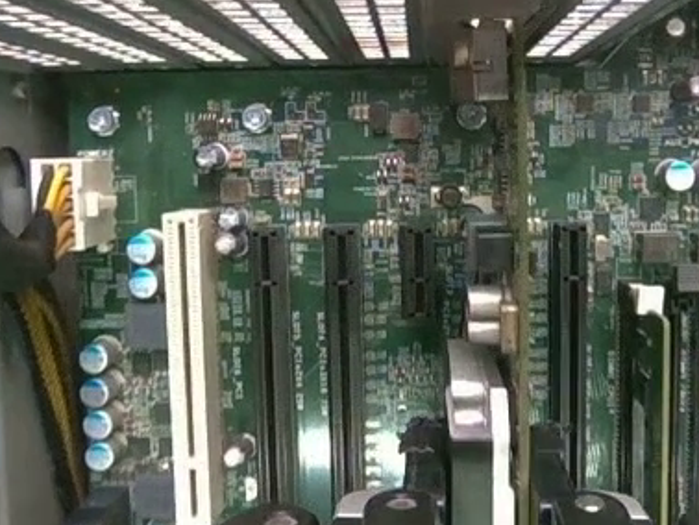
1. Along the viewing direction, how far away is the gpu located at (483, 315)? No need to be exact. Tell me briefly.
It's about 144 millimetres away.
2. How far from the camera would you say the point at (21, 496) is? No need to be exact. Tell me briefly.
It's roughly 199 millimetres from the lens.
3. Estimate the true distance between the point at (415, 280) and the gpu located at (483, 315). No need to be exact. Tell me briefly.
They're about 54 millimetres apart.
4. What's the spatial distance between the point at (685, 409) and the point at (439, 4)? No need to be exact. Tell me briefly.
142 millimetres or so.
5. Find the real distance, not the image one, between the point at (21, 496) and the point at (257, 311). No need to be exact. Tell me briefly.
Straight line: 74 millimetres.
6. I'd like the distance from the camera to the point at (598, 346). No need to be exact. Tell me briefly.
Depth: 198 millimetres.
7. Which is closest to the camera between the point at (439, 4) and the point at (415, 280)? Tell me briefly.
the point at (439, 4)
